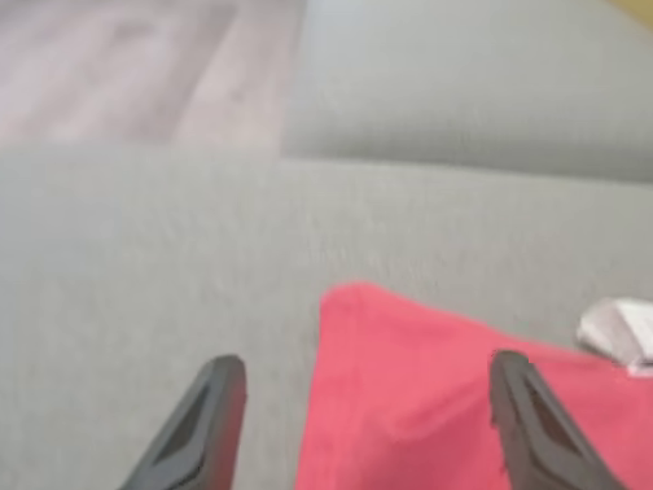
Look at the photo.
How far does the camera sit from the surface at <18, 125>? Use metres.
That's 1.363 metres.
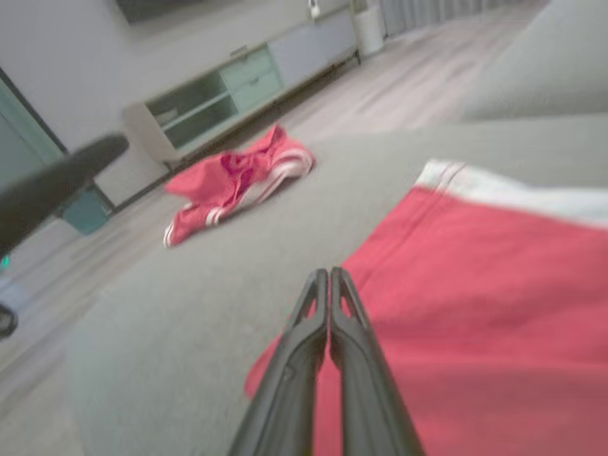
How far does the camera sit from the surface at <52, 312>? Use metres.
That's 1.383 metres.
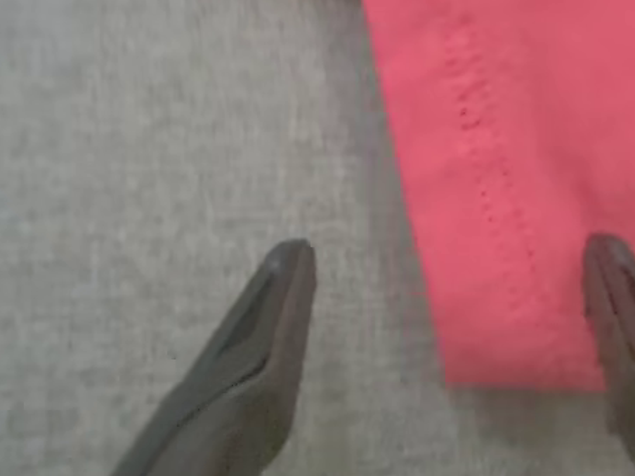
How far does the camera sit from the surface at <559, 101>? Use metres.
That's 0.111 metres.
